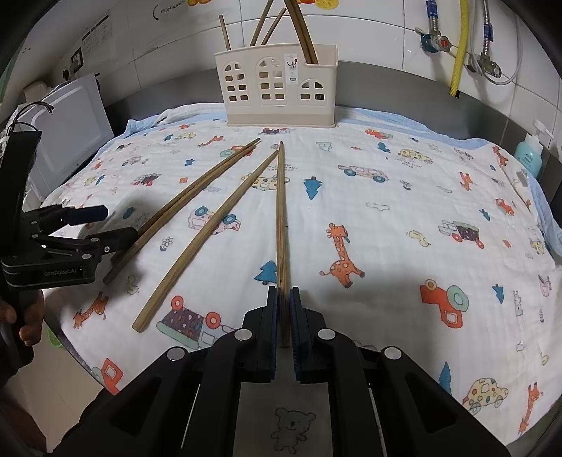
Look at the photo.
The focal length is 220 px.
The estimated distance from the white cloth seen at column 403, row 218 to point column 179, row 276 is 7.5 inches.
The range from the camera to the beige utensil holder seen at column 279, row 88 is 10.8 inches.
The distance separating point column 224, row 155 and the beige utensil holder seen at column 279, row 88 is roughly 5.6 inches.
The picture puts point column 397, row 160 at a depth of 9.3 inches.
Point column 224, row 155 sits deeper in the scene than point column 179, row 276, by 4.6 inches.
